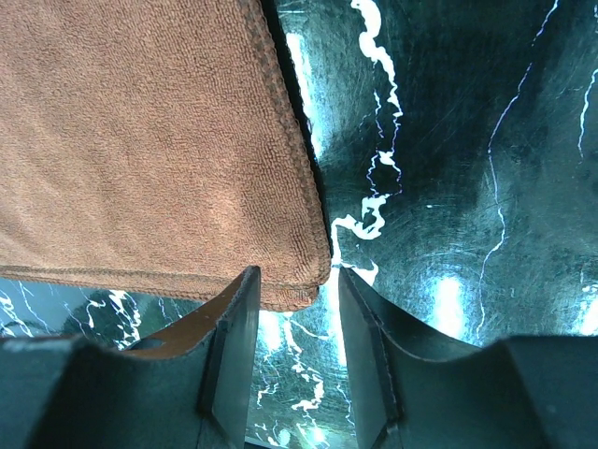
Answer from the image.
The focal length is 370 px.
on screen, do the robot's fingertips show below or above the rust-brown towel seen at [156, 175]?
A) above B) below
B) below

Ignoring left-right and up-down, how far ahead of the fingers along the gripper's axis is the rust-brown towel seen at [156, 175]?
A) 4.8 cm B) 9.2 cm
A) 4.8 cm

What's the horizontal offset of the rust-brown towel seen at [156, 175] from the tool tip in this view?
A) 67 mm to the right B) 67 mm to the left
B) 67 mm to the left

